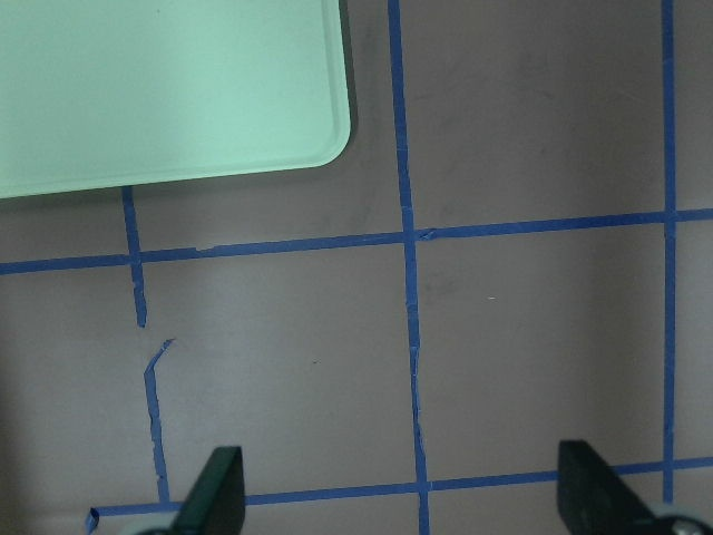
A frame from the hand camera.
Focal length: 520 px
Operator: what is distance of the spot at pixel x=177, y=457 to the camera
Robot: 48.5 centimeters
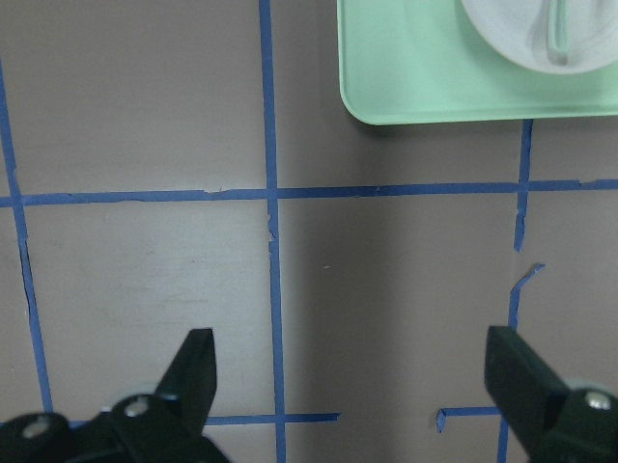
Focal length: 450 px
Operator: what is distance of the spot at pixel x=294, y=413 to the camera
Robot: 47.2 centimeters
